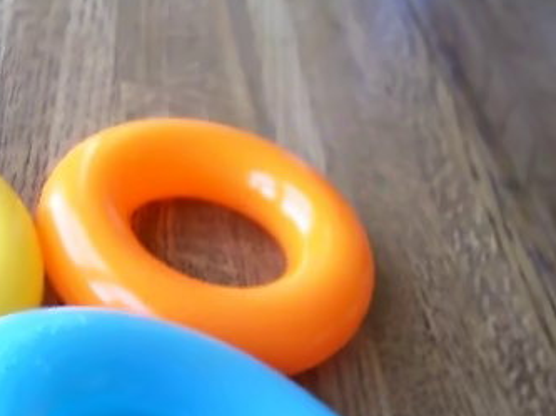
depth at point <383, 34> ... 39 cm
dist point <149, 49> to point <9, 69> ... 6 cm
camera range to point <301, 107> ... 32 cm
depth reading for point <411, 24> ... 41 cm
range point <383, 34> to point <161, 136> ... 18 cm
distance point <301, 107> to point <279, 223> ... 9 cm
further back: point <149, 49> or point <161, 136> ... point <149, 49>
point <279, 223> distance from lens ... 24 cm
